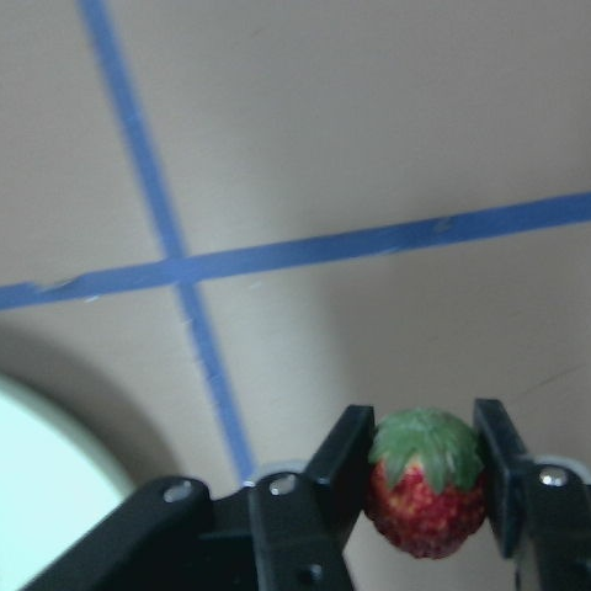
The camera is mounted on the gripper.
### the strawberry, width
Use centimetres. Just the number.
2.6

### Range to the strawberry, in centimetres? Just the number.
12.5

